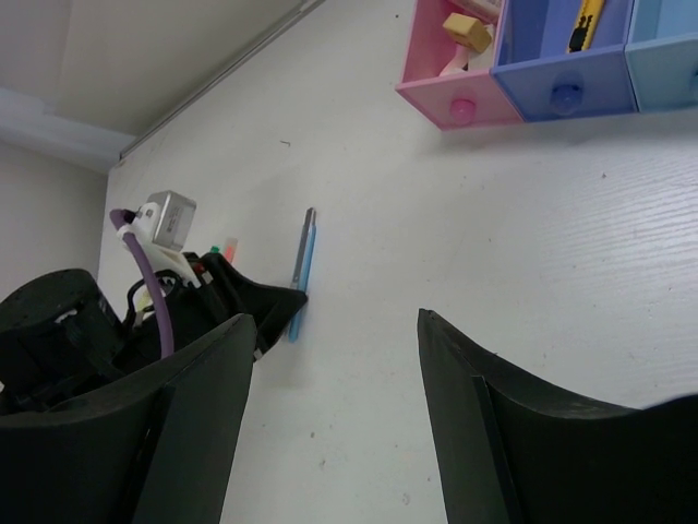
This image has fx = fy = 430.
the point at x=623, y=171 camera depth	0.282 m
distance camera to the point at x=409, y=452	0.340 m
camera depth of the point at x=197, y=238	0.595 m
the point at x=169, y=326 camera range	0.301 m
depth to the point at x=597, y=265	0.282 m
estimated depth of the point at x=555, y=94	0.280 m
